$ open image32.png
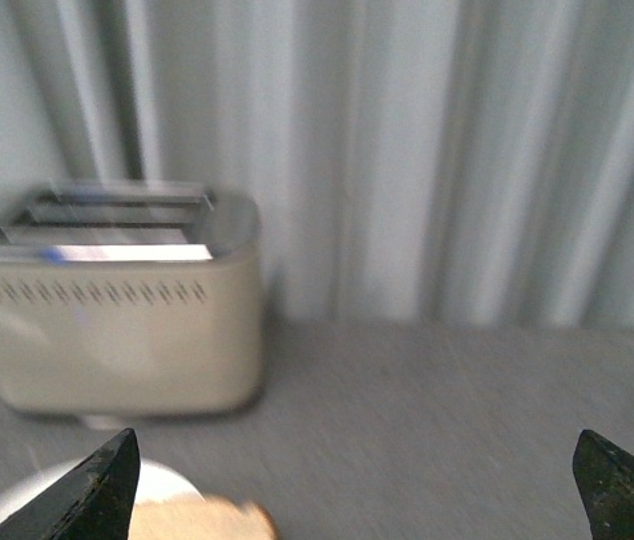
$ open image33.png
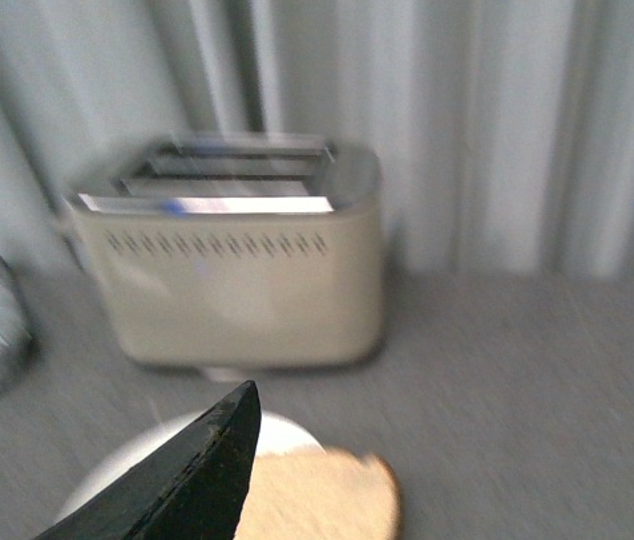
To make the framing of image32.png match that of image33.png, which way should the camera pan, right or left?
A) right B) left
B
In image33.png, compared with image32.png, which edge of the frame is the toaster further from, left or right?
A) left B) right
A
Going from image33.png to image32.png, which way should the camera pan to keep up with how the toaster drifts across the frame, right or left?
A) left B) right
A
